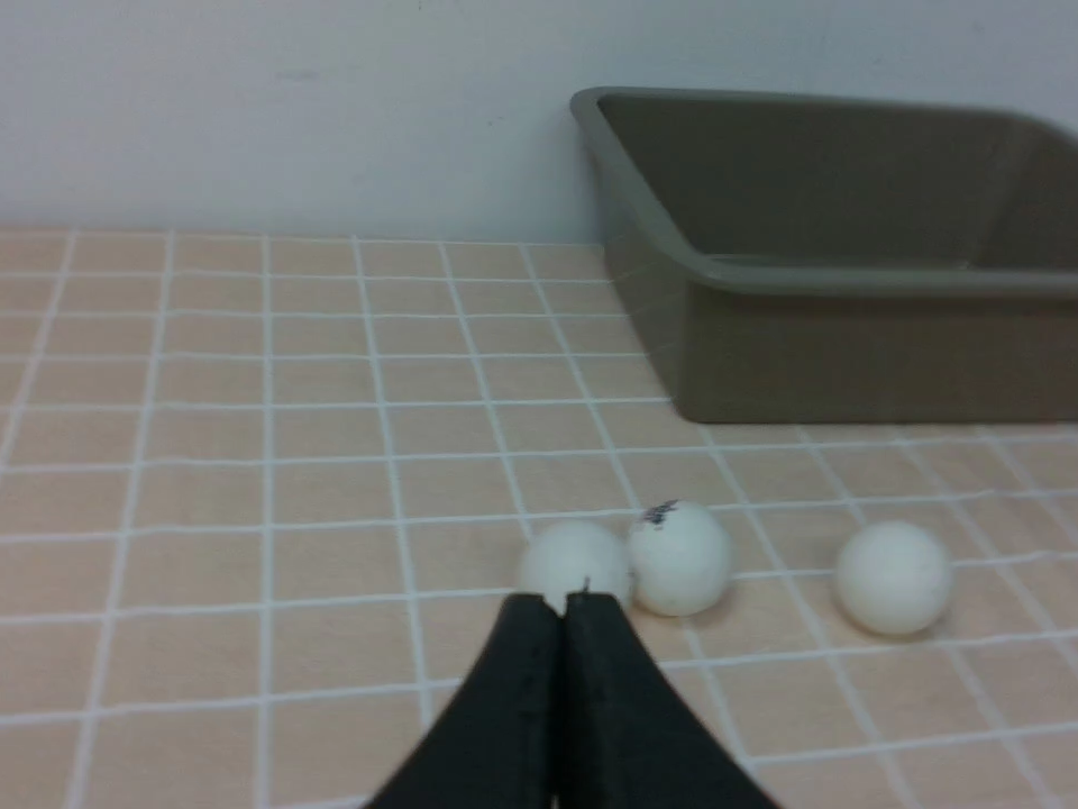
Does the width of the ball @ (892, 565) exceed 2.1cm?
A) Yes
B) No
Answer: A) Yes
